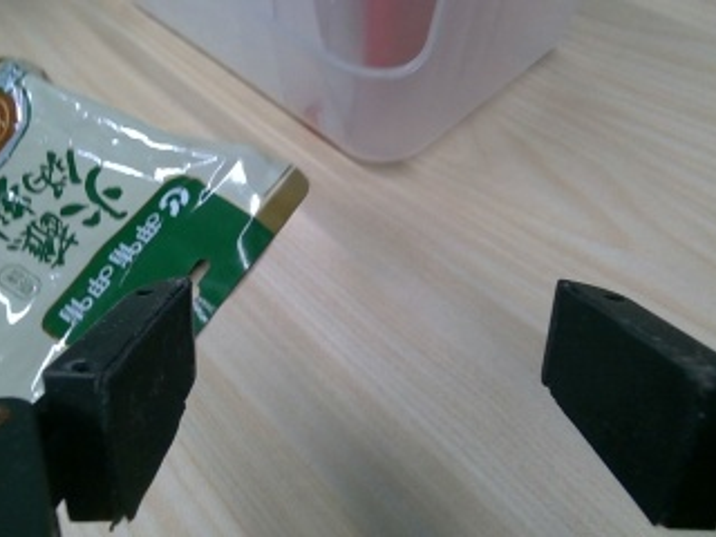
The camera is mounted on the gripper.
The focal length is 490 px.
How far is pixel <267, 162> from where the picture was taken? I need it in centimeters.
It's 19.3 centimeters away.
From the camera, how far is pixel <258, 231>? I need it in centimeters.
Its depth is about 17.8 centimeters.
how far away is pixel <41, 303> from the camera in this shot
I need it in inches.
6.3 inches.
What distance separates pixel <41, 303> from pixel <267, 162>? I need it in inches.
Roughly 3.8 inches.
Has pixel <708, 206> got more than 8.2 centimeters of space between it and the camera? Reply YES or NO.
YES
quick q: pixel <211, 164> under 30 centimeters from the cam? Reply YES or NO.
YES
